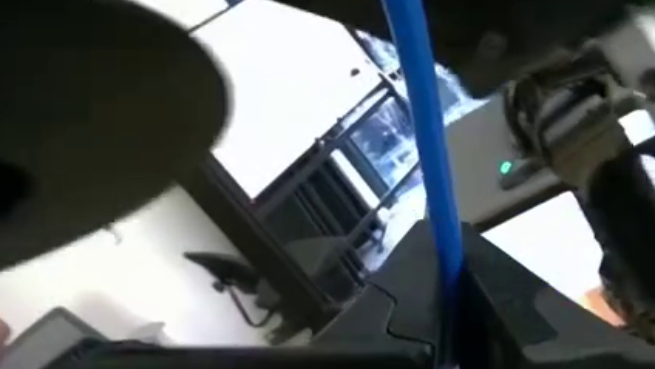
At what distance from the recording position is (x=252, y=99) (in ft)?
9.324

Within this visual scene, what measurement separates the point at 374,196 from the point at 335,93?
760 mm

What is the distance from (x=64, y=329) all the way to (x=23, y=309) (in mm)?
212

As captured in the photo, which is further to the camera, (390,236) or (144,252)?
(390,236)

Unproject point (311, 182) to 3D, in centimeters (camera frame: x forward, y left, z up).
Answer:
(307.5, 8.7, 1.2)

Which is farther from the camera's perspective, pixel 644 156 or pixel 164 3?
pixel 164 3

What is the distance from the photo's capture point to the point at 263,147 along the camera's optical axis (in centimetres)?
284.9

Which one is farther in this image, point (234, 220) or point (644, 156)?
point (234, 220)

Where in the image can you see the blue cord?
(444, 224)

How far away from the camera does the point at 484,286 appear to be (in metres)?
0.072

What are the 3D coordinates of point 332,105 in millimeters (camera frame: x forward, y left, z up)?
(3081, -42, 487)

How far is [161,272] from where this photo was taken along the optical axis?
9.652ft

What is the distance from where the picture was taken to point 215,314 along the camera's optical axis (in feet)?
10.035

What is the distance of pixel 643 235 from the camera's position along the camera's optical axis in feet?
0.324

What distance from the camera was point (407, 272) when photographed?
0.256 ft

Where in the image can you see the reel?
(31, 77)

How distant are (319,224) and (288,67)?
3.119 feet

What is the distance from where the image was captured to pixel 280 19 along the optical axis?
9.731 ft

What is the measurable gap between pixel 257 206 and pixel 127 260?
74.0cm
